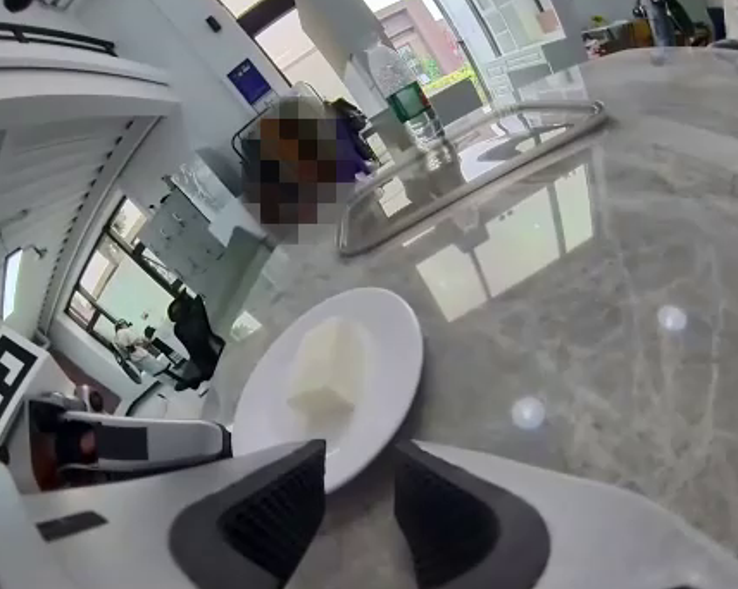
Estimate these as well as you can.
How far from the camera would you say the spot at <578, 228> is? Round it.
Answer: 14 cm from the camera.
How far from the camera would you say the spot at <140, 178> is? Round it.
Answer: 244 cm from the camera.
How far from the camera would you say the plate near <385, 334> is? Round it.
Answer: 16 cm from the camera.
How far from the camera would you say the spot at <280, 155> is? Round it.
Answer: 238 cm from the camera.
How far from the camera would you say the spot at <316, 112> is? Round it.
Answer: 225 cm from the camera.
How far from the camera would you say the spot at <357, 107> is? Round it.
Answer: 235 cm from the camera.
